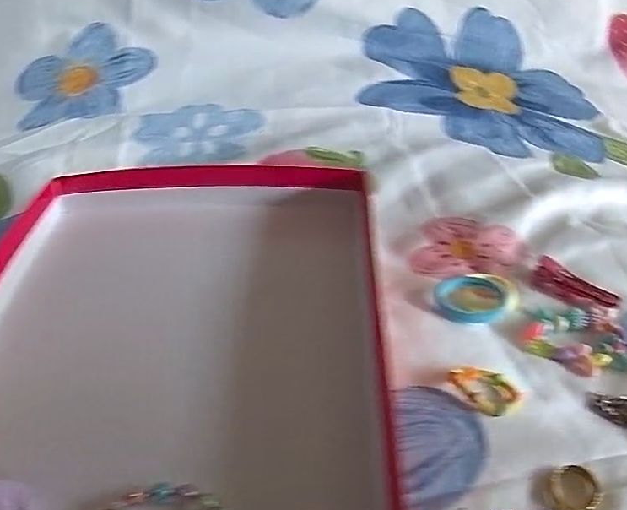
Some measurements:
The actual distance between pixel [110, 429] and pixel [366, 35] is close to 488 millimetres.
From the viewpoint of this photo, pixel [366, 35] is 543 millimetres away.
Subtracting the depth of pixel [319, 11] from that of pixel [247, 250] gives -222 millimetres.
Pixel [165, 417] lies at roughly 205 millimetres from the camera.
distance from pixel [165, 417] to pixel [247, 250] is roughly 120 millimetres
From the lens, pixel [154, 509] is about 170 millimetres away.
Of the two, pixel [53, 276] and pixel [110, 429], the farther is pixel [53, 276].
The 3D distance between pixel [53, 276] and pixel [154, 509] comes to 169 millimetres.
